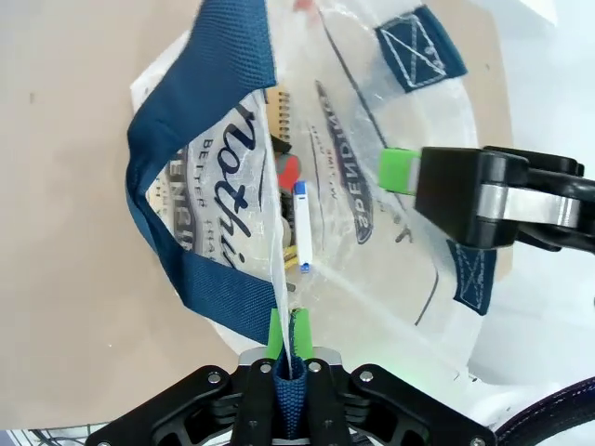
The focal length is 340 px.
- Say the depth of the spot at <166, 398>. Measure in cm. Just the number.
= 8
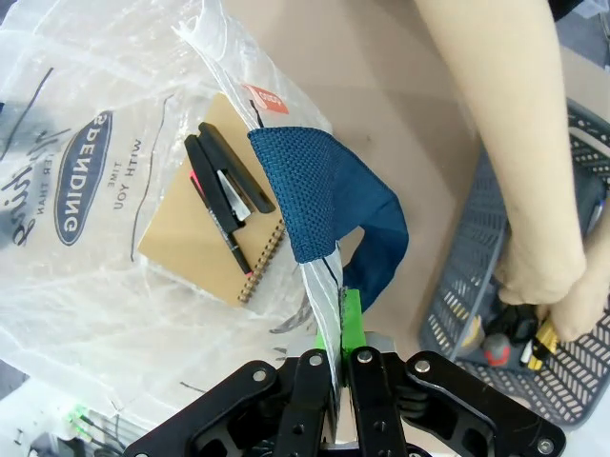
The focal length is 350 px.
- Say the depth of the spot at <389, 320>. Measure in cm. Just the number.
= 39
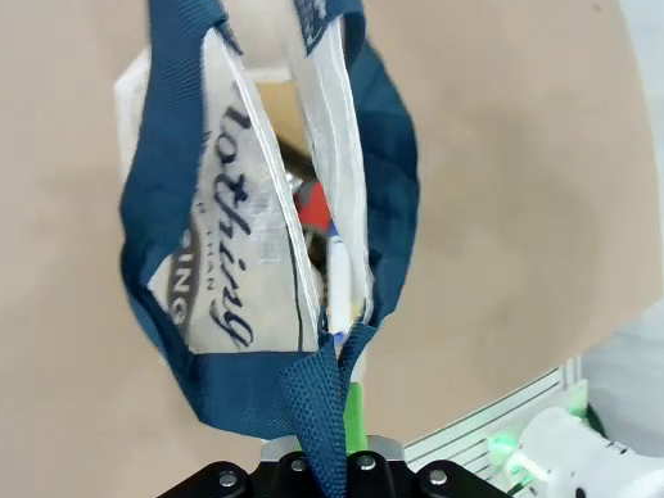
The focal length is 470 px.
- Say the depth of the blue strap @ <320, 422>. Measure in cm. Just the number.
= 11
